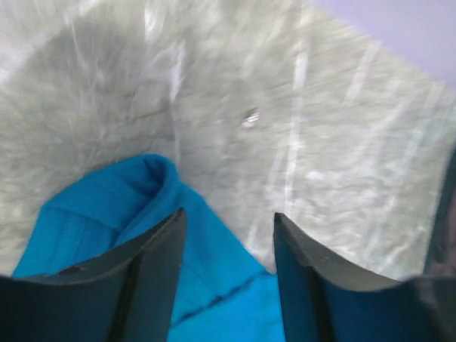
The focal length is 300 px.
Relative to my fingertips, how far to the side is the blue cloth located at column 227, row 316?
=> 4 mm left
